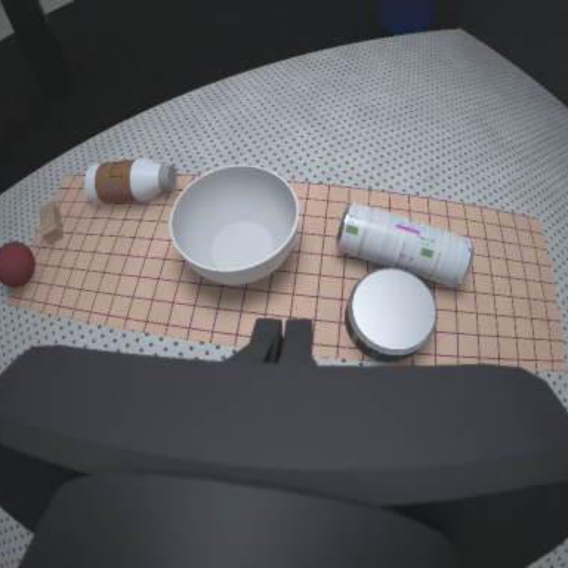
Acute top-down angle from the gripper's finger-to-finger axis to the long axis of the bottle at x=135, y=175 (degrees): 1
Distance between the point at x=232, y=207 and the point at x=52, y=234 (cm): 24
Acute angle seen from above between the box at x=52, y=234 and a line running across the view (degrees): 61
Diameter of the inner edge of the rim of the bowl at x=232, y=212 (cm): 12
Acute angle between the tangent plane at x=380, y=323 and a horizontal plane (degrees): 0
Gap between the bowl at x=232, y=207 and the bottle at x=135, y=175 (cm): 6
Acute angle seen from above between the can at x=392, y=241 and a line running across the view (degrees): 20
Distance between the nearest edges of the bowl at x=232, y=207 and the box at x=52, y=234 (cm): 18
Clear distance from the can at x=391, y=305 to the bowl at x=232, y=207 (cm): 7
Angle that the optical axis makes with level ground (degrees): 65
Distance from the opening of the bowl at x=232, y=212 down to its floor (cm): 6
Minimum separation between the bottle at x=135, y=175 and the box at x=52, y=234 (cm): 5
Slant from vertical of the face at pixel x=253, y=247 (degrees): 90
